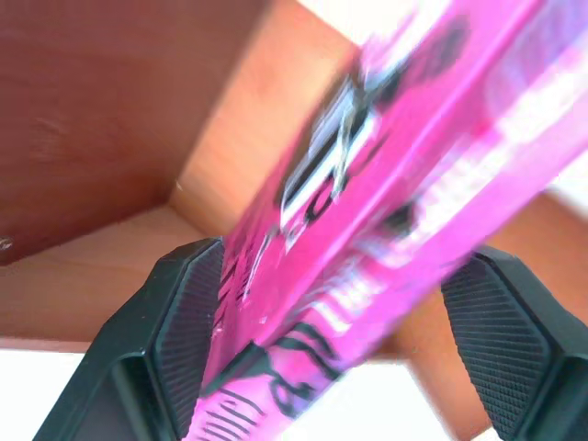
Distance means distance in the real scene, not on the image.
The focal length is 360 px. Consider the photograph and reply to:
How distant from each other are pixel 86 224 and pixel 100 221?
1.3 cm

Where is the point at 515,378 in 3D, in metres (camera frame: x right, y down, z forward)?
(0.042, 0.029, 0.067)

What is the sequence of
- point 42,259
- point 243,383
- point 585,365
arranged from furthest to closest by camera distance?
1. point 42,259
2. point 243,383
3. point 585,365

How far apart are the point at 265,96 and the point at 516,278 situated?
19.1 cm

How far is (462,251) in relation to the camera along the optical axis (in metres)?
0.069

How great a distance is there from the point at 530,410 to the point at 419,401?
0.242 metres

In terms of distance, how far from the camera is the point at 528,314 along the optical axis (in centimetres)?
6.6

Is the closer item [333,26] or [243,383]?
[243,383]

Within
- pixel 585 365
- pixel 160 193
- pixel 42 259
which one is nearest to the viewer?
pixel 585 365

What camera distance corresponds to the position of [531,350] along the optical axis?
64 millimetres

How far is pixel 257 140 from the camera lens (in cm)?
23.9

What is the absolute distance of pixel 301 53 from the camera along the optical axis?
213mm

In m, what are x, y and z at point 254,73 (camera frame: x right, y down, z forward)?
(-0.025, -0.095, 0.226)

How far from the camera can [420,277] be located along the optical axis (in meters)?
0.070

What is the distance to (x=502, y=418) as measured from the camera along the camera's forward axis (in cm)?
7.2

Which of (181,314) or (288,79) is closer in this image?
(181,314)

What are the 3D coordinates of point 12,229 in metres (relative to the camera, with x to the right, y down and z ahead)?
(-0.130, 0.002, 0.163)

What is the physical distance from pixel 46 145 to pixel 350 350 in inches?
5.92

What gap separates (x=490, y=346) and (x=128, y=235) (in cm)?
23.0

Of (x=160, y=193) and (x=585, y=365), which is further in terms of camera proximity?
(x=160, y=193)

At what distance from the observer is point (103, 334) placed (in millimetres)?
63

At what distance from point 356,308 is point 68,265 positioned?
0.193 meters

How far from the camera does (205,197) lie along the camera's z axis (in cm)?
26.9
